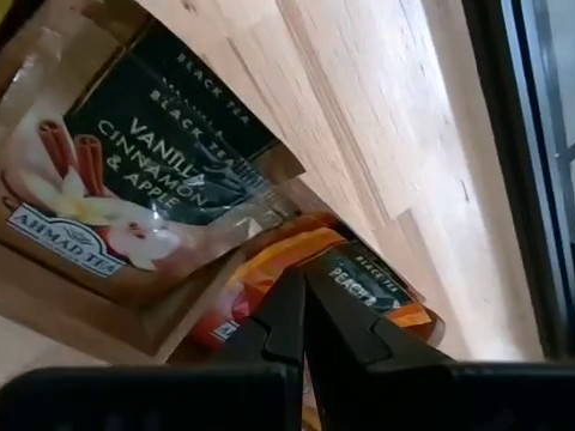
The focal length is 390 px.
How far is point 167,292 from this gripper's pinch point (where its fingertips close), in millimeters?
49

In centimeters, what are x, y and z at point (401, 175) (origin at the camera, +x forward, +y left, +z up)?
(20.7, -6.0, 2.1)

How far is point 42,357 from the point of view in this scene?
0.476 feet

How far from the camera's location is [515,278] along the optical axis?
0.903 feet

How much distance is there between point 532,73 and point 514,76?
1.4cm

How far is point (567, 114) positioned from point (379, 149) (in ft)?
6.265

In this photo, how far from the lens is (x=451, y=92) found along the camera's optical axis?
0.685 feet

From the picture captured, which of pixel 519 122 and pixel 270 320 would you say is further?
pixel 519 122

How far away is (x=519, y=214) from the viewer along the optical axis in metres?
0.256

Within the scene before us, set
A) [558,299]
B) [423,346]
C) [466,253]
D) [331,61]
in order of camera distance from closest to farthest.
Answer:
[423,346] → [331,61] → [466,253] → [558,299]

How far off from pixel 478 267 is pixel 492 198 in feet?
0.149

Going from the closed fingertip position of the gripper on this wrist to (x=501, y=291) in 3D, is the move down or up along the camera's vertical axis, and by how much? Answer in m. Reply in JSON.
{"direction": "down", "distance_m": 0.033}

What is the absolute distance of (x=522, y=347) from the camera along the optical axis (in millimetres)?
301

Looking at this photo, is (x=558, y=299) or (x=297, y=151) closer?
(x=297, y=151)

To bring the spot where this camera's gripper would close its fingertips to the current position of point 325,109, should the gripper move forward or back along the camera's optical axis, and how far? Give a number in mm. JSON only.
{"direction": "forward", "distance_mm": 68}

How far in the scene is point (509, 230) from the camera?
26.0 cm

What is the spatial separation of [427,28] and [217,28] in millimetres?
107

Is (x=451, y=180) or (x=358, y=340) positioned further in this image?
(x=451, y=180)

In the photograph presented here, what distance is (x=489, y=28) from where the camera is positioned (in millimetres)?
202

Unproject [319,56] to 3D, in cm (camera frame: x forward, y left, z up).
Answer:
(17.0, -1.4, 6.9)

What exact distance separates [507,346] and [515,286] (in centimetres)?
4.8

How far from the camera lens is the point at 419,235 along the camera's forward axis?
223 mm

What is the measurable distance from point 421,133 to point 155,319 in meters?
0.159

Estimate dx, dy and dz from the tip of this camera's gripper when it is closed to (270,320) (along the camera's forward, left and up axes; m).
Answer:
(-0.037, 0.009, -0.001)

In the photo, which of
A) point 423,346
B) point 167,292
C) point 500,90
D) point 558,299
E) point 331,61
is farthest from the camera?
point 558,299

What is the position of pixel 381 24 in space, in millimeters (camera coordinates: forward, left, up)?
(180, -43, 88)

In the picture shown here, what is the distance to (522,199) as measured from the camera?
0.817 ft
